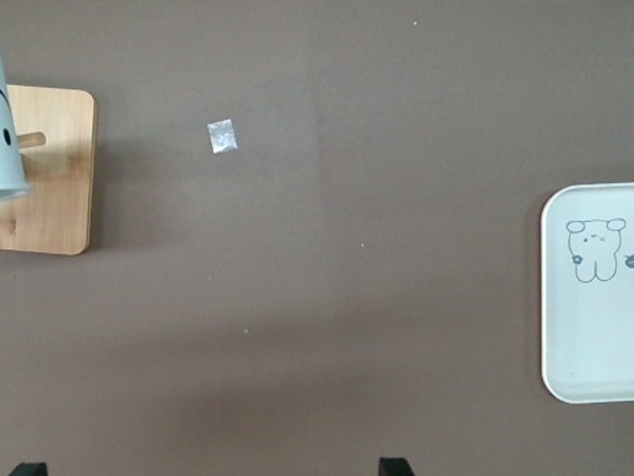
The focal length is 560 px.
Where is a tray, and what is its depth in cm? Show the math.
Pixel: (624, 244)
Endpoints: (625, 183), (625, 400)
Span in pixels = 400 - 183 = 217 px
Real span ≈ 21.9 cm
Depth = focal length × real span / span in pixels = 560 × 21.9 / 217 = 56.5 cm
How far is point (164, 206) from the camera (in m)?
0.56
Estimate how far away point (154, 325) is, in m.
0.57
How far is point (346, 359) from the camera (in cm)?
56.9
